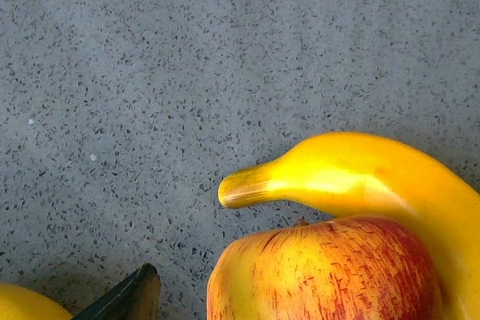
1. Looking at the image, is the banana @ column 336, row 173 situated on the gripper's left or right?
right
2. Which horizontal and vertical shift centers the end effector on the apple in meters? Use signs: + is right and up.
[0.002, -0.003]
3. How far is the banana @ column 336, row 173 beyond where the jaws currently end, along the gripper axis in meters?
0.066
